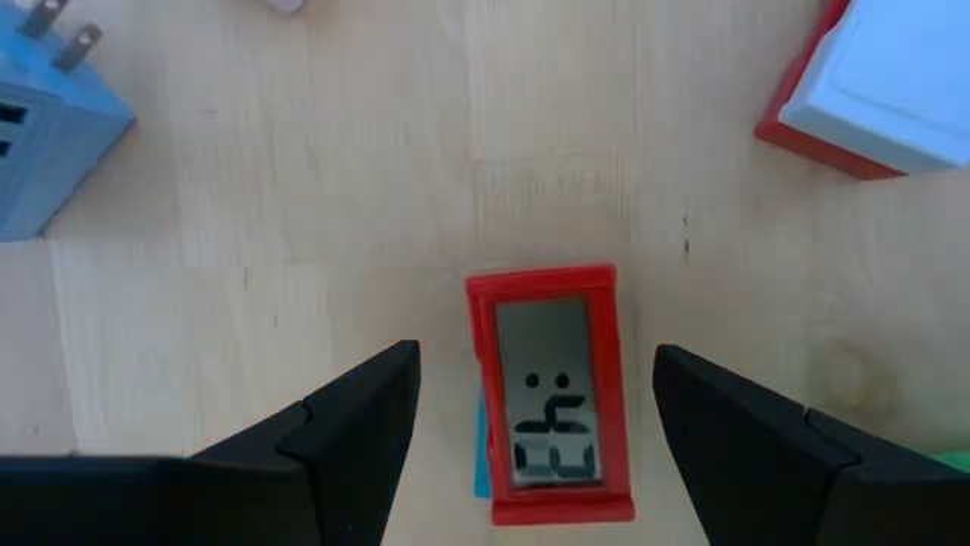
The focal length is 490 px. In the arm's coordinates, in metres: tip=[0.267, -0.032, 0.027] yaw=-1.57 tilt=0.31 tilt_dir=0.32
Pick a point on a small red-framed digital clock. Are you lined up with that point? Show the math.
Small red-framed digital clock: at (549, 392)
Spot straight below the gripper: (535, 355)
Offset right in the image ≈ 0.003 m
Offset up in the image ≈ -0.009 m
Image right, in the arm's axes = (cos(yaw), sin(yaw)) = (cos(-1.57), sin(-1.57)) = (0.001, -1.000)
Image up, in the arm's axes = (-sin(yaw), cos(yaw)) = (1.000, 0.001)
Move = offset right * image right + offset up * image up = 0.003 * (0.001, -1.000) + (-0.009) * (1.000, 0.001) = (-0.009, -0.003) m
New position = tip + move = (0.267, -0.032) + (-0.009, -0.003) = (0.258, -0.035) m
Distance to move = sqrt((-0.009)^2 + (-0.003)^2) = 0.009 m
Lined up (within 0.02 m)? 0.009 < 0.02, so yes
